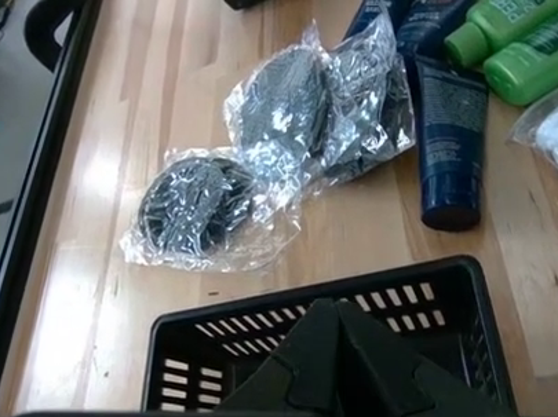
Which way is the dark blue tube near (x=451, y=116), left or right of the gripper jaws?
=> Right
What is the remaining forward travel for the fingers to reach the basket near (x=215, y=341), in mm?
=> ~108 mm
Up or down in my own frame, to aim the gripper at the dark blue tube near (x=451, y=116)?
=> Up
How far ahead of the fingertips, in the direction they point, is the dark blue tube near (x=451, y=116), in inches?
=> ~5.6 in
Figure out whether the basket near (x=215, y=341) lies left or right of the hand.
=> Left
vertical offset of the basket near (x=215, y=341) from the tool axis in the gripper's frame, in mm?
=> Down: 69 mm
